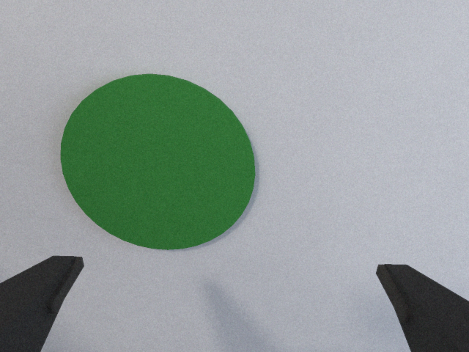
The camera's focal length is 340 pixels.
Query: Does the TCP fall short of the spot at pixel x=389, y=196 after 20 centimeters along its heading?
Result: no
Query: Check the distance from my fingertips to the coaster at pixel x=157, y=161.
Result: 7.3 centimeters
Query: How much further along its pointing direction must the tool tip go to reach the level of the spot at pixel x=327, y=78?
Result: 6.5 centimeters
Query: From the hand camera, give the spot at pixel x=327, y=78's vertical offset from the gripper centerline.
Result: 5.1 centimeters up
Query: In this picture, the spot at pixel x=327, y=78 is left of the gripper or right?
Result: right
